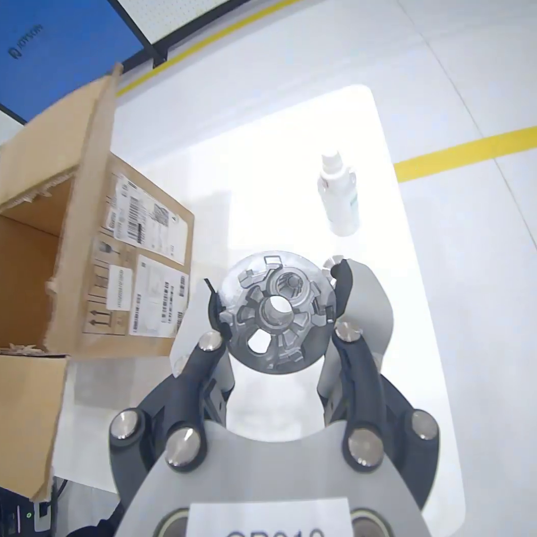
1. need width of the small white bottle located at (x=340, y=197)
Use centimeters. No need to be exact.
around 4 centimetres
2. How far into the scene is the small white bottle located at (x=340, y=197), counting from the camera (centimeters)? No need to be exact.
around 25 centimetres
